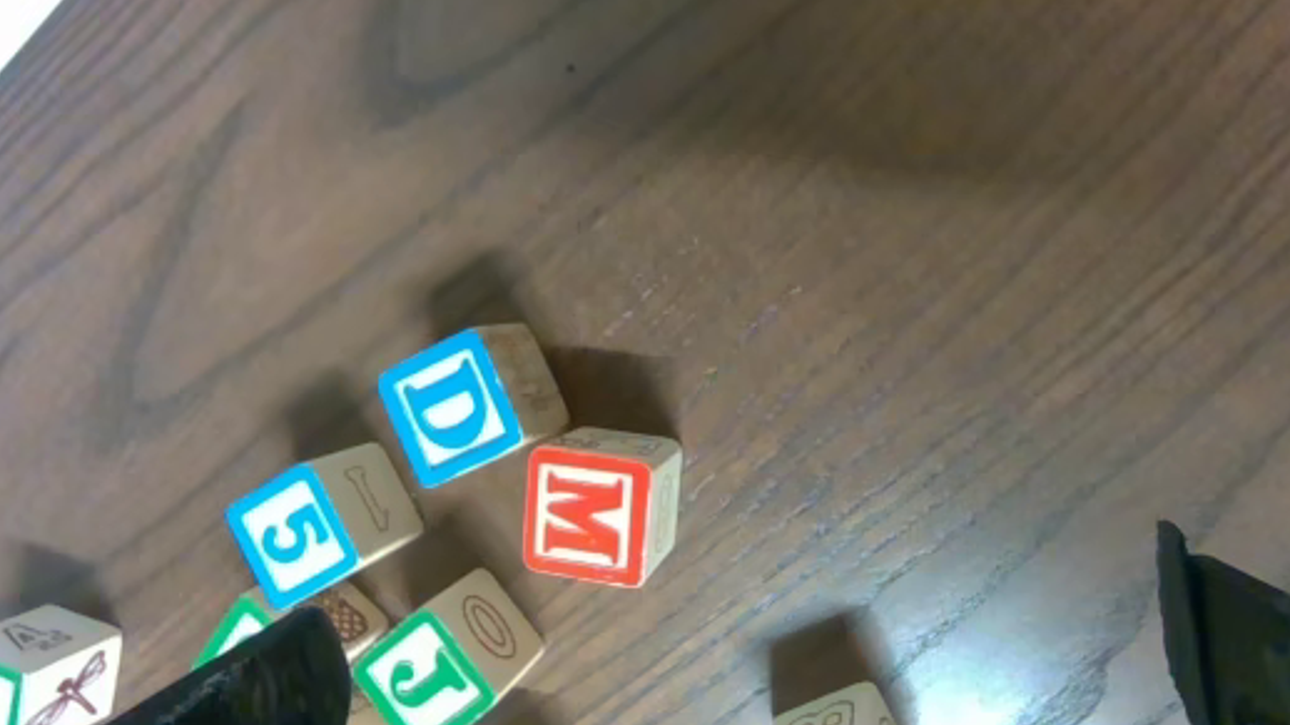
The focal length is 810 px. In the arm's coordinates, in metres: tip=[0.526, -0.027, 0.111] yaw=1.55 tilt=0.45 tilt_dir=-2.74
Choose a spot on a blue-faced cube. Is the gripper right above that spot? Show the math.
Blue-faced cube: pixel (474, 402)
Spot straight below the gripper: (818, 489)
Error right in the picture ≈ -0.079 m
Error up in the picture ≈ 0.022 m
Picture right, in the arm's axes = (cos(yaw), sin(yaw)) = (cos(1.55), sin(1.55)) = (0.021, 1.000)
Picture up, in the arm's axes = (-sin(yaw), cos(yaw)) = (-1.000, 0.021)
Move = error right × picture right + error up × picture up = -0.079 × (0.021, 1.000) + 0.022 × (-1.000, 0.021) = (-0.024, -0.079) m
New position = tip + move = (0.526, -0.027) + (-0.024, -0.079) = (0.502, -0.106) m
Distance to move = √((-0.024)² + (-0.079)²) = 0.083 m
Lined up (within 0.02 m)? 0.083 ≥ 0.02, so no
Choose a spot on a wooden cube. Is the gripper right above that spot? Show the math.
Wooden cube: pixel (26, 671)
Spot straight below the gripper: (818, 489)
Error right in the picture ≈ -0.221 m
Error up in the picture ≈ -0.058 m
Picture right, in the arm's axes = (cos(yaw), sin(yaw)) = (cos(1.55), sin(1.55)) = (0.021, 1.000)
Picture up, in the arm's axes = (-sin(yaw), cos(yaw)) = (-1.000, 0.021)
Move = error right × picture right + error up × picture up = -0.221 × (0.021, 1.000) + (-0.058) × (-1.000, 0.021) = (0.053, -0.222) m
New position = tip + move = (0.526, -0.027) + (0.053, -0.222) = (0.579, -0.249) m
Distance to move = √(0.053² + (-0.222)²) = 0.228 m
Lined up (within 0.02 m)? 0.228 ≥ 0.02, so no
